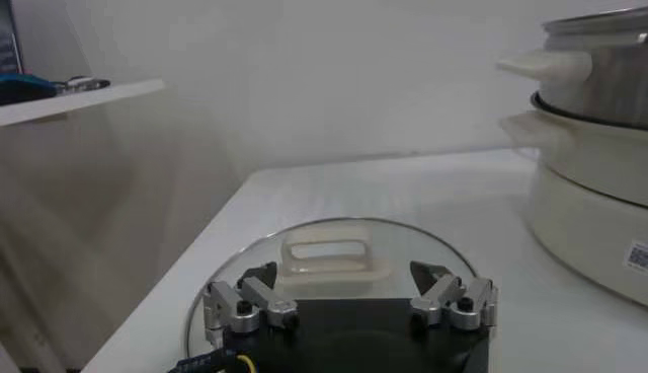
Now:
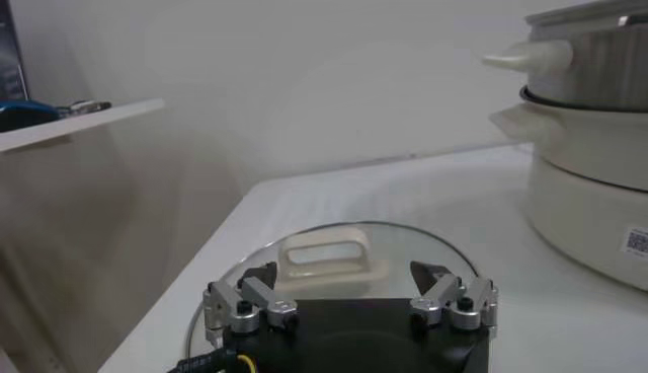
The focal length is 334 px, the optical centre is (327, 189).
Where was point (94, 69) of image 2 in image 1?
[93, 44]
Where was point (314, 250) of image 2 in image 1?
[316, 245]
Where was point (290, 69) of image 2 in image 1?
[295, 58]
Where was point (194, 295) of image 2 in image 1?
[193, 282]
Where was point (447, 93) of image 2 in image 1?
[452, 93]
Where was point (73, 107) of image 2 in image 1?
[70, 83]
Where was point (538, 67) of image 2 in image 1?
[555, 77]
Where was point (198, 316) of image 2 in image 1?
[197, 305]
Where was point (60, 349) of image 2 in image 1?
[46, 326]
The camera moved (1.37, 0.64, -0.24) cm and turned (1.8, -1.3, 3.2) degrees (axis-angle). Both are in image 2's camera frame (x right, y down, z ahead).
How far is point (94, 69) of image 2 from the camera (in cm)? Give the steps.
Match in image 1: (93, 44)
Lens distortion: small
With the camera's turn undone = (93, 44) rotated by (-1.8, 1.3, -3.2) degrees = (100, 71)
Shift in x = 100 - 94 = 6 px, too small to triangulate
Depth by eye ≈ 68.0 cm
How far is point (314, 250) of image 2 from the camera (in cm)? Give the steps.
Match in image 1: (316, 245)
Lens distortion: small
With the camera's turn undone = (316, 245) rotated by (-1.8, 1.3, -3.2) degrees = (327, 256)
Shift in x = 327 - 314 = 13 px
Pixels from centre = 327 - 327 = 0 px
Depth = (focal length * move right - pixels from centre * move ahead) / shift = (334 * 1.37 - 0 * (-0.24)) / 13 = (457.58 - 0) / 13 = 457.58 / 13 = 35.2 cm
